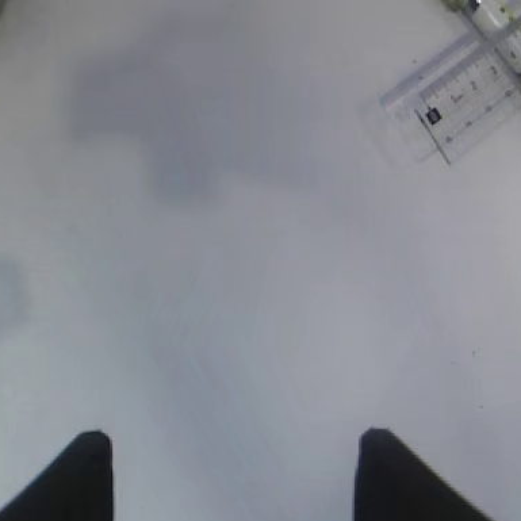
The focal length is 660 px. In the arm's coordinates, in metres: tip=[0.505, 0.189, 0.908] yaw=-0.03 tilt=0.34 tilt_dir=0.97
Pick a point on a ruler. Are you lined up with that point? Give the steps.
Ruler: pixel (447, 107)
Where the gripper would land: (164, 356)
Error right in the picture ~ 0.112 m
Error up in the picture ~ 0.097 m
Picture right, in the arm's axes = (cos(yaw), sin(yaw)) = (cos(-0.03), sin(-0.03)) = (1.000, -0.030)
Picture up, in the arm's axes = (-sin(yaw), cos(yaw)) = (0.030, 1.000)
Move = error right * picture right + error up * picture up = 0.112 * (1.000, -0.030) + 0.097 * (0.030, 1.000) = (0.115, 0.094) m
New position = tip + move = (0.505, 0.189) + (0.115, 0.094) = (0.620, 0.283) m
Distance to move = sqrt(0.115**2 + 0.094**2) = 0.149 m
Lined up (within 0.02 m)? 0.149 >= 0.02, so no
